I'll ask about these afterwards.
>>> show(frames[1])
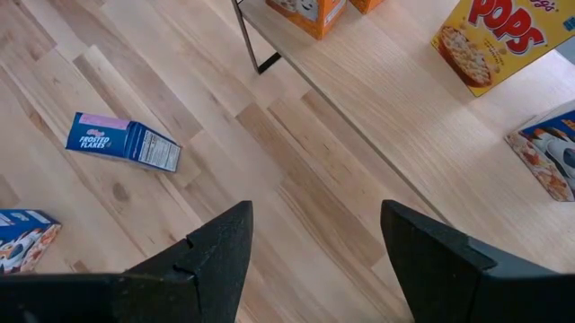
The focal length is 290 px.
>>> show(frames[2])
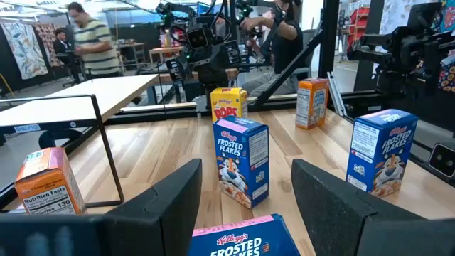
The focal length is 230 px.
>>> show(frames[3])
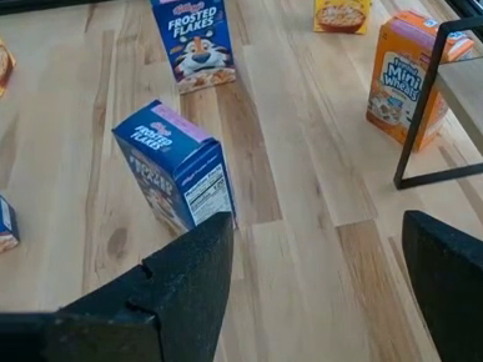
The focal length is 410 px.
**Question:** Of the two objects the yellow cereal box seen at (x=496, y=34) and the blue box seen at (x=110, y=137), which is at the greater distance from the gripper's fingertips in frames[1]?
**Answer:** the blue box

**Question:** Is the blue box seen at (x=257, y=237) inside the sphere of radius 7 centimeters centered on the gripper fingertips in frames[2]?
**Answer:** yes

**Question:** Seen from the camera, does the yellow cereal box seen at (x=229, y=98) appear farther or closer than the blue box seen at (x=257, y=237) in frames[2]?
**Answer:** farther

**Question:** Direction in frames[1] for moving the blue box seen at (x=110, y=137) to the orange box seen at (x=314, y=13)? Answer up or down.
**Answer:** up

